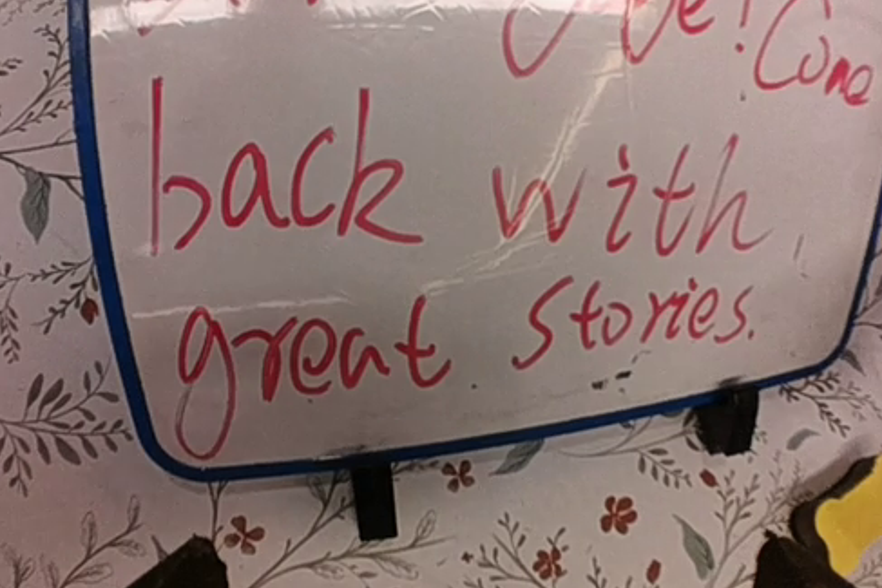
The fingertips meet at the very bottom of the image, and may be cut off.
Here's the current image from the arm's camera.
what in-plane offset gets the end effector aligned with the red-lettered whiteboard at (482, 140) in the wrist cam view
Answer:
Left by 0.002 m, up by 0.046 m
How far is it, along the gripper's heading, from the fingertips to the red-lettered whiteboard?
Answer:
0.106 m
